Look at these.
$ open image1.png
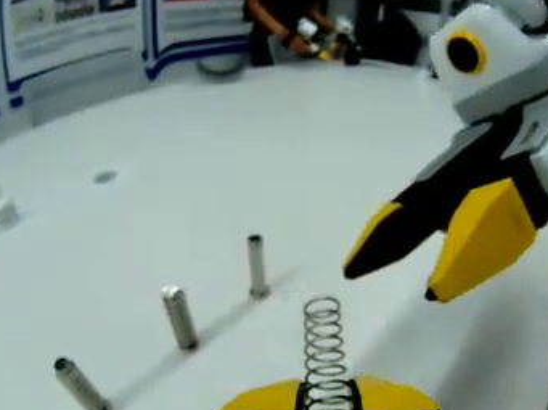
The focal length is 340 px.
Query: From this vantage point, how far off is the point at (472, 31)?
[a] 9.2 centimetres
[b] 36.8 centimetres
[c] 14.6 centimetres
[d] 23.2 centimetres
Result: c
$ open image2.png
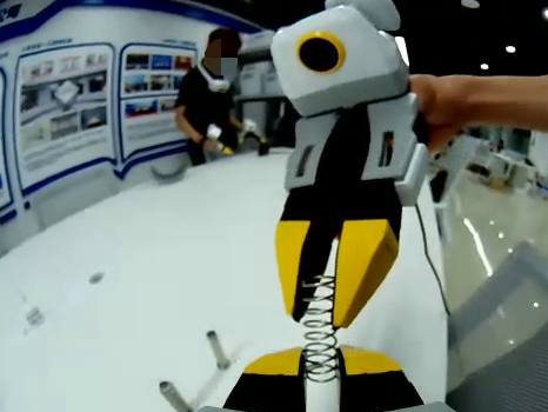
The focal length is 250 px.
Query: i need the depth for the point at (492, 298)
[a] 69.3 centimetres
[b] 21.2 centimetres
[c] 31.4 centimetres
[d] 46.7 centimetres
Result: b
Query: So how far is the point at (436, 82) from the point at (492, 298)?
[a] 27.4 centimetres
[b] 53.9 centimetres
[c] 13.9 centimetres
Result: a
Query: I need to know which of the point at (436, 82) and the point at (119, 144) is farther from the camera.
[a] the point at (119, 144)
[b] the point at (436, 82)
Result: a
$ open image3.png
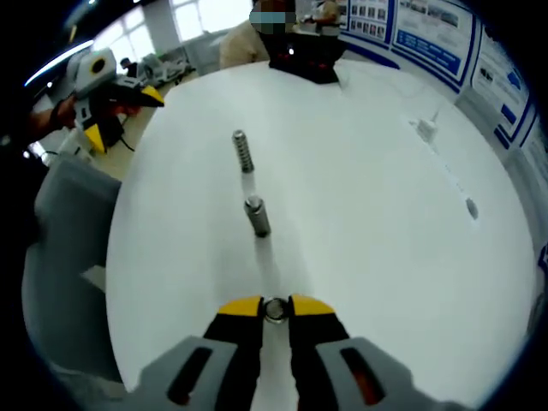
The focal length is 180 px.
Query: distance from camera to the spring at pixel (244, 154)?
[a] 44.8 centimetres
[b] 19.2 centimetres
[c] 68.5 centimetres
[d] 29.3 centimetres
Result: b
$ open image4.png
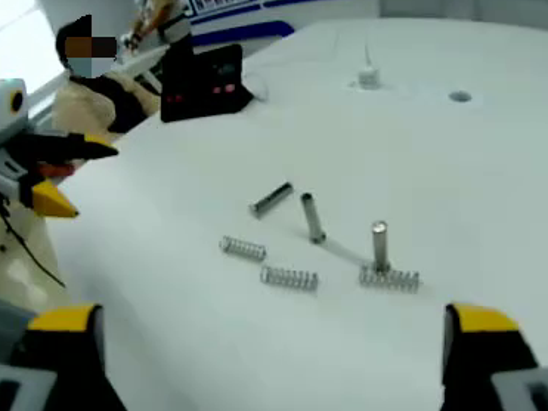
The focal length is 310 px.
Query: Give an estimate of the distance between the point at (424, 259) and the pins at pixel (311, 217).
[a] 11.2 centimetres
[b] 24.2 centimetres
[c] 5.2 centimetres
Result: a
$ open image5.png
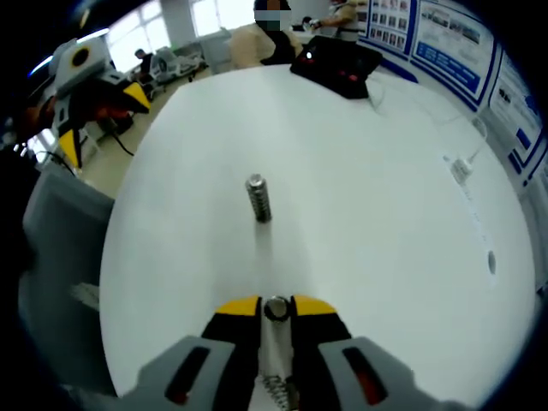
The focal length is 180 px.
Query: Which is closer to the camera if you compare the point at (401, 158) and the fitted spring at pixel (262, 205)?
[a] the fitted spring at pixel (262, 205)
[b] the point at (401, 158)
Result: a
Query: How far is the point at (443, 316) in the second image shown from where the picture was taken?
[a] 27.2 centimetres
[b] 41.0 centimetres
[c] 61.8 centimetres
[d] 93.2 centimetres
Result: a
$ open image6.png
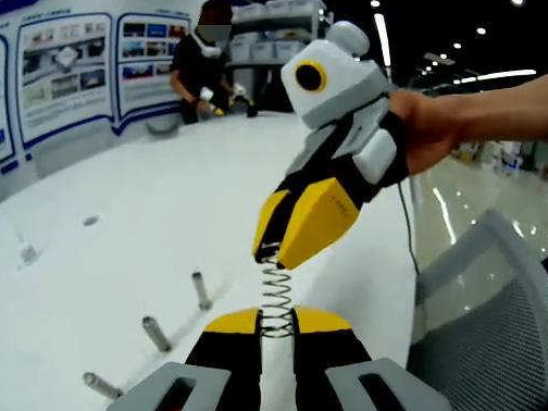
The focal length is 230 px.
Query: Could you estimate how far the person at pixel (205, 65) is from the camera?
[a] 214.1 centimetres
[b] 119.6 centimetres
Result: b
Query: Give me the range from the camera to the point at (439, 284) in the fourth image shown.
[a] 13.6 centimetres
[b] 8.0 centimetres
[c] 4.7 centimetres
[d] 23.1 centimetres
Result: d
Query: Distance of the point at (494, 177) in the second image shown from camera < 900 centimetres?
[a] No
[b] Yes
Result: b
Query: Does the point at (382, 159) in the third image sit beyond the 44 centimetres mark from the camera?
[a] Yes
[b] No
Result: b
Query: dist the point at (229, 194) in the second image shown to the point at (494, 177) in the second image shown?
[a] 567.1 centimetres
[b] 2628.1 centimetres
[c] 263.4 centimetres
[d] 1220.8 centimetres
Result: a
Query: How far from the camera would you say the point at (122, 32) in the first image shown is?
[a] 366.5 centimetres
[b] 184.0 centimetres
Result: b
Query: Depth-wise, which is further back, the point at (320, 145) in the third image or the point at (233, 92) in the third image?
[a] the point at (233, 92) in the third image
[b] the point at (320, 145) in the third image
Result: a
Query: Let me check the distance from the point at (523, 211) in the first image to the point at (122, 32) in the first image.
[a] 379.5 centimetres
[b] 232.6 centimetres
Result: b
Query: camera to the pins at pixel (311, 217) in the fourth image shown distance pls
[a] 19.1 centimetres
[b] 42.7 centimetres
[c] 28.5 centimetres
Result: c
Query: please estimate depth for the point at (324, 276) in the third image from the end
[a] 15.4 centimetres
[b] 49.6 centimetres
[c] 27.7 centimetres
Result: c
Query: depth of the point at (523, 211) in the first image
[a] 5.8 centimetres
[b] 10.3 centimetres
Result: b
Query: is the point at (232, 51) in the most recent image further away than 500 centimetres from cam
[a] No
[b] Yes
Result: a
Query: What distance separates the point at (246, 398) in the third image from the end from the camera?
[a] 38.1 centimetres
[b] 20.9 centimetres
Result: b
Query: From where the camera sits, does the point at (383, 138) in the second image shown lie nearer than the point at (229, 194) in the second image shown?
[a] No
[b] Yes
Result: b
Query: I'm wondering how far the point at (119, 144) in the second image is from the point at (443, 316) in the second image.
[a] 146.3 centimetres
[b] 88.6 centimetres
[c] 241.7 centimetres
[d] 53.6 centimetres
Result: c
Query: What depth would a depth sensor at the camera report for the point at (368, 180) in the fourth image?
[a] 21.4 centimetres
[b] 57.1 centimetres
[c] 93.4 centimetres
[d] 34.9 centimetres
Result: d
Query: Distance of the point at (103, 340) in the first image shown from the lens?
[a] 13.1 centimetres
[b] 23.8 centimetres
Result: b
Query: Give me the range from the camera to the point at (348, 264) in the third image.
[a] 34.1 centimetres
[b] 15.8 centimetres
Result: b
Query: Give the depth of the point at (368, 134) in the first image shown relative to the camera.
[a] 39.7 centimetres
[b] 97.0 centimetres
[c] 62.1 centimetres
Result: c
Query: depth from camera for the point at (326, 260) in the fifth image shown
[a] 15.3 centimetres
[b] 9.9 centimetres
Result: a
